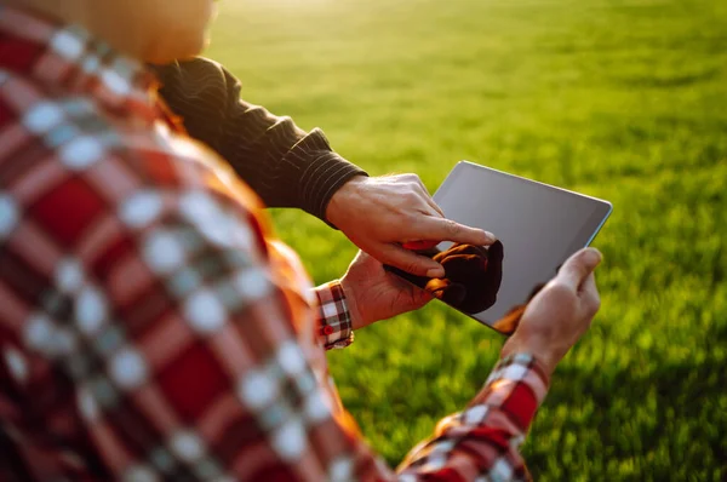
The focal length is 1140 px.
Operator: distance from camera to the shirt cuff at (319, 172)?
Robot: The shirt cuff at (319, 172) sits about 120.9 cm away.
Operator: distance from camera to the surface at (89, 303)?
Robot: The surface at (89, 303) sits about 75.1 cm away.
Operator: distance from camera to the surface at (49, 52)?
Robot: The surface at (49, 52) sits about 78.4 cm away.
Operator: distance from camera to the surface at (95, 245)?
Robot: The surface at (95, 245) sits about 74.9 cm away.
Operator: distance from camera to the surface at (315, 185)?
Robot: The surface at (315, 185) sits about 120.6 cm away.
